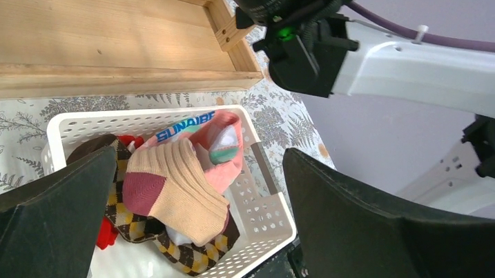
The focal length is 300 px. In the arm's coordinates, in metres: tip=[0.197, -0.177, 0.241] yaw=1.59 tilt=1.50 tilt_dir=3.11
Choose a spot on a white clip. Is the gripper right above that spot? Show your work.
White clip: pixel (423, 29)
Going straight down, the gripper lands at: (62, 238)
Error right in the image ≈ 0.189 m
Error up in the image ≈ 0.149 m
Image right, in the arm's axes = (cos(yaw), sin(yaw)) = (cos(1.59), sin(1.59)) = (-0.019, 1.000)
Image up, in the arm's axes = (-sin(yaw), cos(yaw)) = (-1.000, -0.019)
Move = error right × image right + error up × image up = 0.189 × (-0.019, 1.000) + 0.149 × (-1.000, -0.019) = (-0.153, 0.186) m
Target = tip + move = (0.197, -0.177) + (-0.153, 0.186) = (0.044, 0.009) m
Distance to move = √((-0.153)² + 0.186²) = 0.241 m
Lined up (within 0.02 m)? 0.241 ≥ 0.02, so no
